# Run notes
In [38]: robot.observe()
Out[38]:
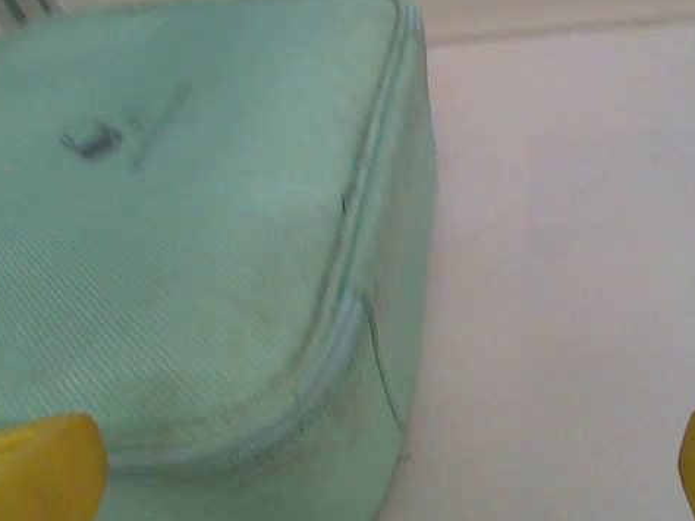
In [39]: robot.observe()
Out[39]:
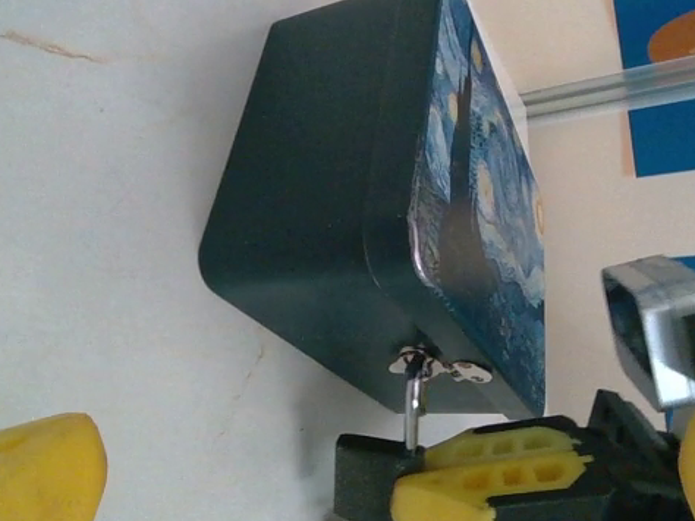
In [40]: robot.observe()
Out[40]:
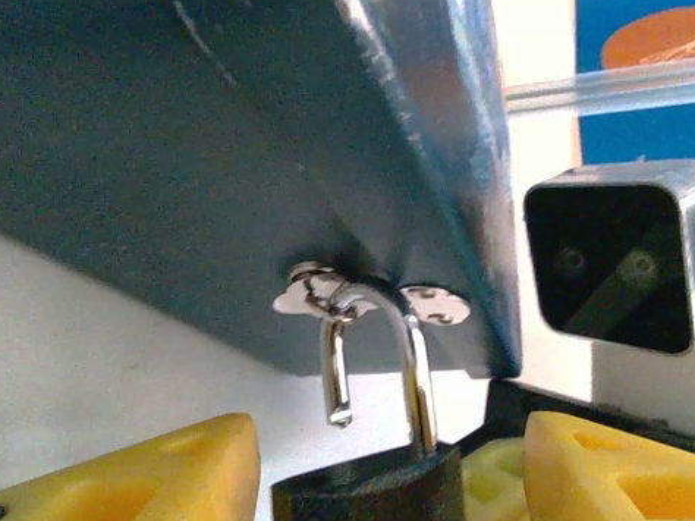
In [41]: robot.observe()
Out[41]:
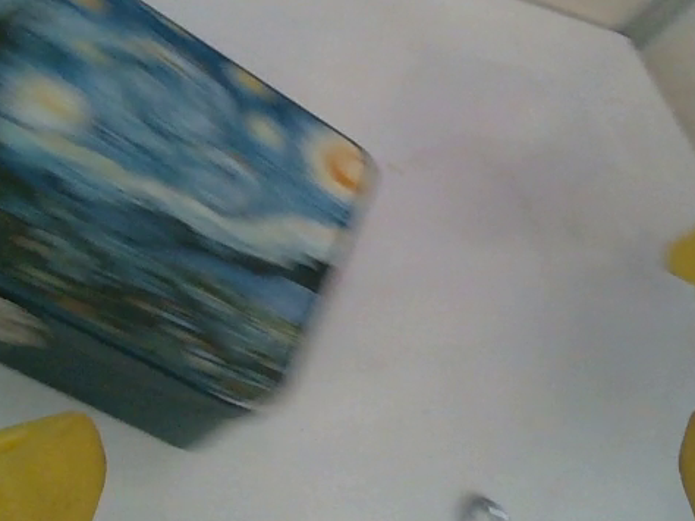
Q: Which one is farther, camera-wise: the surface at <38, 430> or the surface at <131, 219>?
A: The surface at <131, 219>.
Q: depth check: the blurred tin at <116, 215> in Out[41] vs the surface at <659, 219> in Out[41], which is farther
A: The surface at <659, 219> in Out[41].
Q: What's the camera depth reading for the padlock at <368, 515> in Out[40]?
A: 3.3 inches.
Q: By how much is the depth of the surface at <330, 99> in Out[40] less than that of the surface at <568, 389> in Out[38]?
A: 6.1 inches.
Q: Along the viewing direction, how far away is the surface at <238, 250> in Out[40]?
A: 4.1 inches.
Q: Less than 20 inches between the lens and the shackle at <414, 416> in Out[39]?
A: Yes.
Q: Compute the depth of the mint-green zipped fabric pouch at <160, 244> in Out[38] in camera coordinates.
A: 7.1 inches.
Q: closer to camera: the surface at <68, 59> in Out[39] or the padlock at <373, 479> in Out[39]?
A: The surface at <68, 59> in Out[39].
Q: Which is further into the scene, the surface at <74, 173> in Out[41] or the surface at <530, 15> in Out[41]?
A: The surface at <530, 15> in Out[41].
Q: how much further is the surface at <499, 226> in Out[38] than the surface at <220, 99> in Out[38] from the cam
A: 2.1 inches.
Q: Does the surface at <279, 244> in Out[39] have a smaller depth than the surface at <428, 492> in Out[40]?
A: No.
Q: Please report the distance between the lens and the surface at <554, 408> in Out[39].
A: 28.7 inches.
